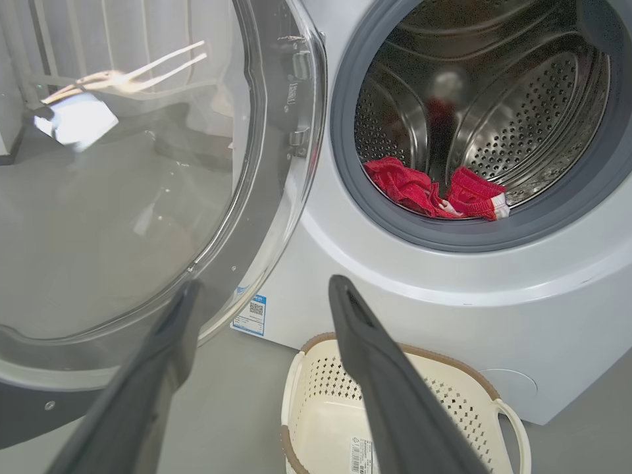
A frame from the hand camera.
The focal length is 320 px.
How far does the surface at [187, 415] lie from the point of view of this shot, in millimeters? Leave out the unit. 468
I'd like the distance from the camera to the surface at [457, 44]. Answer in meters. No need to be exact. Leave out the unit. 0.57
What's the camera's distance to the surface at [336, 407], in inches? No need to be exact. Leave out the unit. 21
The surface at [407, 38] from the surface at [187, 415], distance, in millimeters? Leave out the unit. 715
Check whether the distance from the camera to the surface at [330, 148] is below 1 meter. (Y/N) Y
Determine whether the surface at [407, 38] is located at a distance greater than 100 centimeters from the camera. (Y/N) N
